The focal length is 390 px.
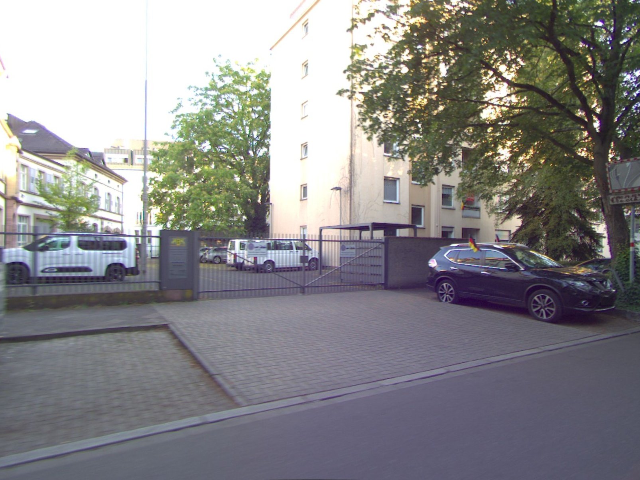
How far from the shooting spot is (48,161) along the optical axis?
32437mm

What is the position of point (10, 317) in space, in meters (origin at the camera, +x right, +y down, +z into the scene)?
(-5.90, 1.41, 7.44)

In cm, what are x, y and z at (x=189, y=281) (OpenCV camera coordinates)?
(-334, 101, 1007)

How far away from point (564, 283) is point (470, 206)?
21.4 metres

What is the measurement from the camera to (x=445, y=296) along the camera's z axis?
1135 centimetres

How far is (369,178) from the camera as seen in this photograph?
23951mm

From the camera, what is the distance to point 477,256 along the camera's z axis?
34.2ft

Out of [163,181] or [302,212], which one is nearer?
[302,212]

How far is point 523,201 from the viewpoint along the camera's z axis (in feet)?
76.8

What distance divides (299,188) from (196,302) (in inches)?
759

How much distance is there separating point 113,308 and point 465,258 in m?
9.11

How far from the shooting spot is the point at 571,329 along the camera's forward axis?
7.85 m

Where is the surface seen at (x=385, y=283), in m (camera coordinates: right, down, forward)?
(2.24, 1.42, 13.58)

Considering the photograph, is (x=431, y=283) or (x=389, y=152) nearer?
(x=389, y=152)

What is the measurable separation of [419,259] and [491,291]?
4513mm

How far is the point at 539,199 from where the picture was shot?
22.8m

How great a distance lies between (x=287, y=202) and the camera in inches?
1158

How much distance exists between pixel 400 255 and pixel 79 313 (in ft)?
32.3

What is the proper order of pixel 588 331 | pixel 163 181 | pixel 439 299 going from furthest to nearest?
1. pixel 163 181
2. pixel 439 299
3. pixel 588 331

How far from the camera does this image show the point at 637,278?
32.5 feet

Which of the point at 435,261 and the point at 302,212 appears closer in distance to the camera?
the point at 435,261

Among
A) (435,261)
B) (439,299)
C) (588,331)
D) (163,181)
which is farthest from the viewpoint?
(163,181)

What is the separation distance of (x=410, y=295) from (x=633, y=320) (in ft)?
17.0
